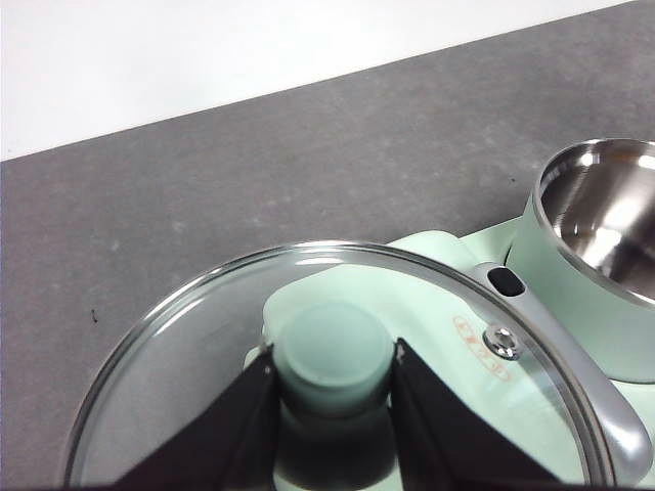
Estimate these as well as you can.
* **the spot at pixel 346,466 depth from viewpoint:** 4.1 in.
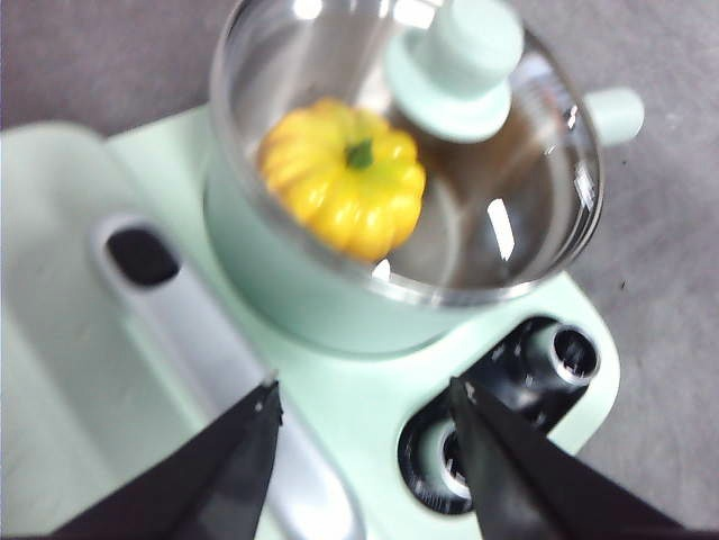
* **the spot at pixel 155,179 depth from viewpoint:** 9.6 in.
